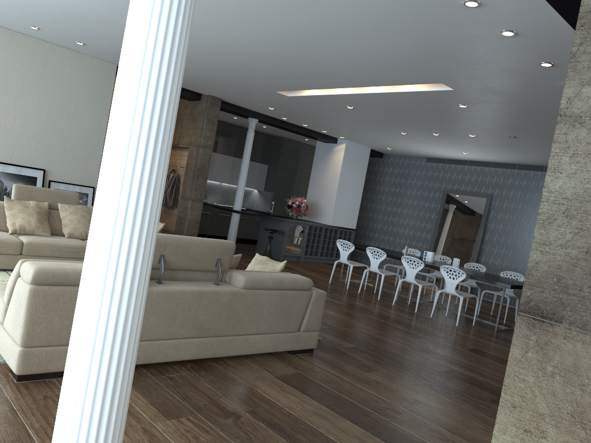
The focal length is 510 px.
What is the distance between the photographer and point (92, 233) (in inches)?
52.0

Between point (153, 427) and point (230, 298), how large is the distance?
1.32 metres

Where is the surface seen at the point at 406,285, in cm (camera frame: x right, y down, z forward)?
(239, 138, 1099)

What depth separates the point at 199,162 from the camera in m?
9.53

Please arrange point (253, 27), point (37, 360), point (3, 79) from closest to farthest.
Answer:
point (37, 360), point (253, 27), point (3, 79)

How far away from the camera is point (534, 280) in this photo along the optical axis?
2591 millimetres

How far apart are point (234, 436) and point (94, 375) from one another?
5.77 feet

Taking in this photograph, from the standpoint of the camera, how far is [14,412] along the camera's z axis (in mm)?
2682

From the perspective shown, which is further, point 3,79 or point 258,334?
point 3,79

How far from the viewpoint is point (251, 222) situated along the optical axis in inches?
530

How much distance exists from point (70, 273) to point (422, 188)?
414 inches

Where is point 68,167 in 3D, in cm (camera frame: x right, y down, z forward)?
(-354, -84, 799)

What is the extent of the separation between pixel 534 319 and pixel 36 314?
109 inches

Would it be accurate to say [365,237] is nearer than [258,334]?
No

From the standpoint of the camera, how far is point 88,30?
6448 millimetres

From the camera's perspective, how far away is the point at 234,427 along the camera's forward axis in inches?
117

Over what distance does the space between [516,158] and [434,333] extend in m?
5.25

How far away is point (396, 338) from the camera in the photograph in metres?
5.93

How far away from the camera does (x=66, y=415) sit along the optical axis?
1.32 meters

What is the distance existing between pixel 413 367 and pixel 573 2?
329cm

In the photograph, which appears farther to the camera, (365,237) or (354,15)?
(365,237)

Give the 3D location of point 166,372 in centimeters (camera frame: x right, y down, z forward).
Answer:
(-91, 107, 361)

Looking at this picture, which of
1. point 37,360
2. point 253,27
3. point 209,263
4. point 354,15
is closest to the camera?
point 37,360
